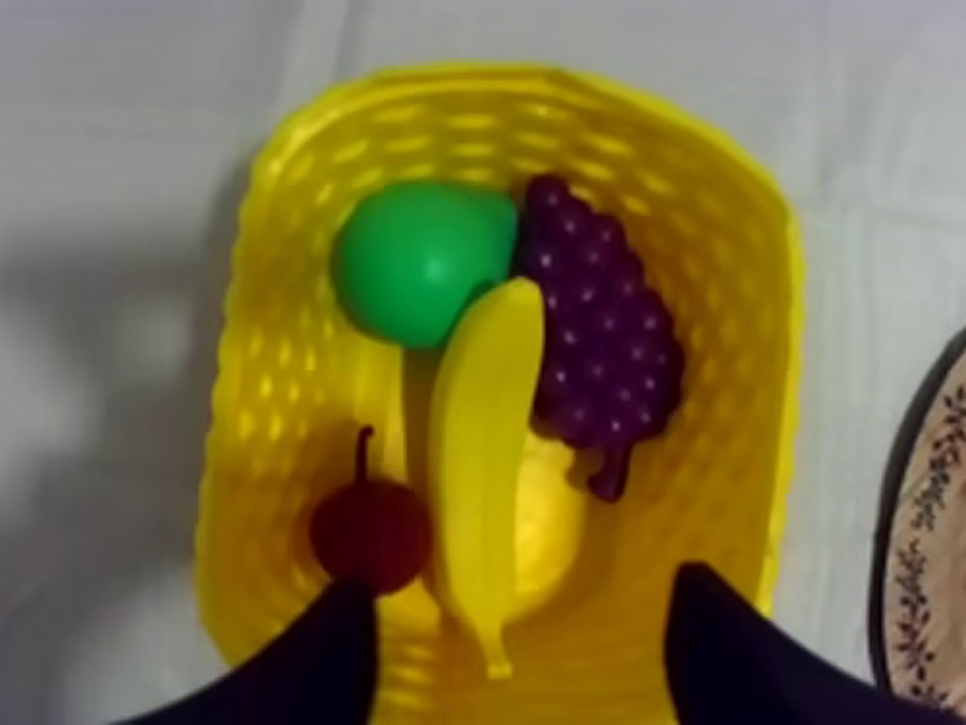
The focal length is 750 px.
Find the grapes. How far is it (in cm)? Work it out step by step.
Position in the image: (602, 348)
Opposite edges: (584, 202), (622, 493)
Size in pixels = sqrt((622 - 584)^2 + (493 - 202)^2) = 293 px
True size: about 12.9 cm
Depth = focal length * true size / size in pixels = 750 * 12.9 / 293 = 33.0 cm
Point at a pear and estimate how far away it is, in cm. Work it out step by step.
Position in the image: (417, 261)
Opposite edges: (399, 343), (440, 182)
Size in pixels = sqrt((440 - 399)^2 + (343 - 182)^2) = 166 px
True size: about 6.9 cm
Depth = focal length * true size / size in pixels = 750 * 6.9 / 166 = 31.2 cm
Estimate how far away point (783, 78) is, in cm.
37.1
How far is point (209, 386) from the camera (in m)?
0.340
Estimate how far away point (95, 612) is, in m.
0.326
